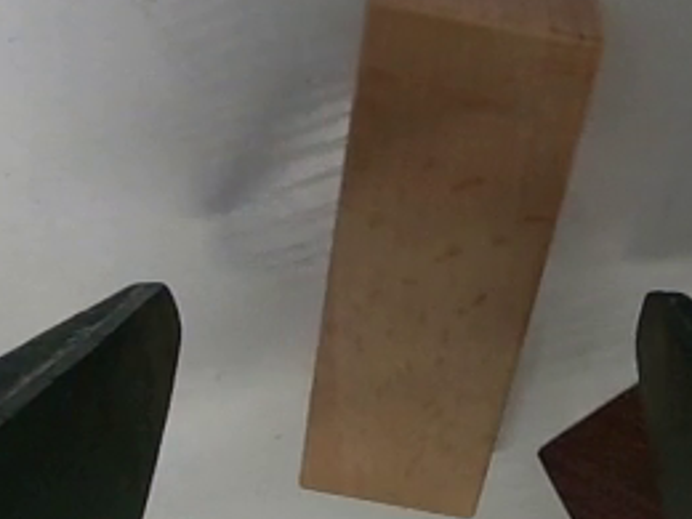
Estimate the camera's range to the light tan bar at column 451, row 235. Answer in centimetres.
roughly 14.2cm
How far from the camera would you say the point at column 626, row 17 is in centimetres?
roughly 13.5cm
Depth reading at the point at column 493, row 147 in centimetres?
roughly 13.3cm
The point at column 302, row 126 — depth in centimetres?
roughly 15.3cm
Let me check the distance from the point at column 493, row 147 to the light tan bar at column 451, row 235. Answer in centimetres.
roughly 1.5cm
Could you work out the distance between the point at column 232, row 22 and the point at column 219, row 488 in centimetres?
roughly 9.6cm
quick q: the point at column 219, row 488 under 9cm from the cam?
no
